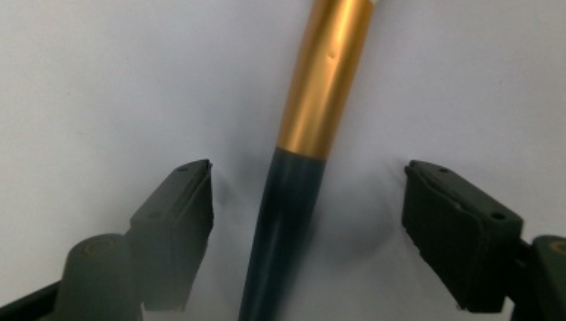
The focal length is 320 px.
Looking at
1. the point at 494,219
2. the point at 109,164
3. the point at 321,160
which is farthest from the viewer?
the point at 109,164

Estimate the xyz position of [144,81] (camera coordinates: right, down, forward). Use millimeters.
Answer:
(-50, -29, 114)

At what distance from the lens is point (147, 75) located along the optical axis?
113mm

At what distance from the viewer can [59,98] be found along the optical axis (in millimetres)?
117

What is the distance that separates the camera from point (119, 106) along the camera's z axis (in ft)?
0.378

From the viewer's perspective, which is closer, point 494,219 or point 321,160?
point 494,219

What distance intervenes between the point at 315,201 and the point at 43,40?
11.5cm

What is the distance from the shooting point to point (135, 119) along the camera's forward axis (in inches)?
4.54

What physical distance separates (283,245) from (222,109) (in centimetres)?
5.2

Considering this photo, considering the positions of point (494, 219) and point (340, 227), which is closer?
point (494, 219)

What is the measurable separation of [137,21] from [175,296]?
95 millimetres

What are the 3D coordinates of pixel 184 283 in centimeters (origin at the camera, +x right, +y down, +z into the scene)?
(-2.3, 2.8, 7.2)

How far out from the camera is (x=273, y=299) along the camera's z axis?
0.103 metres

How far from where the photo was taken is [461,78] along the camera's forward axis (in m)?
0.106

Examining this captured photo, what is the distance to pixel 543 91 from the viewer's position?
0.104 metres

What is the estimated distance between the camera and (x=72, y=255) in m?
0.060

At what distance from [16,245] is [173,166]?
7.3cm

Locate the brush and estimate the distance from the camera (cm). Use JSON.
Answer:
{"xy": [314, 131], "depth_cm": 9.5}
